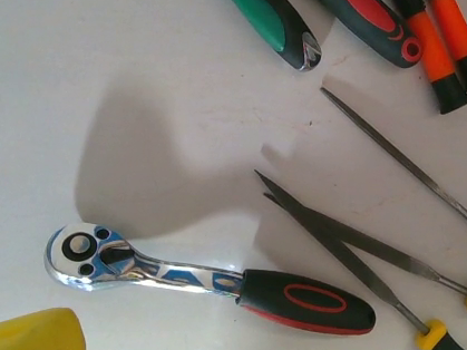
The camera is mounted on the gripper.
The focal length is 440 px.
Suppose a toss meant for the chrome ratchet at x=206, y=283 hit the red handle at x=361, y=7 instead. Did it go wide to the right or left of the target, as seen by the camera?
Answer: Right
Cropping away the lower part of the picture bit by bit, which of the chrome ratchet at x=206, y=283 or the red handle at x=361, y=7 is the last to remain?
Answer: The red handle
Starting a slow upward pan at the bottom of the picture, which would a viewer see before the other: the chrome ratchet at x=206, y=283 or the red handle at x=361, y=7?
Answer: The chrome ratchet
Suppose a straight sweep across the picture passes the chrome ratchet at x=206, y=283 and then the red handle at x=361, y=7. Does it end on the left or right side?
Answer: Right
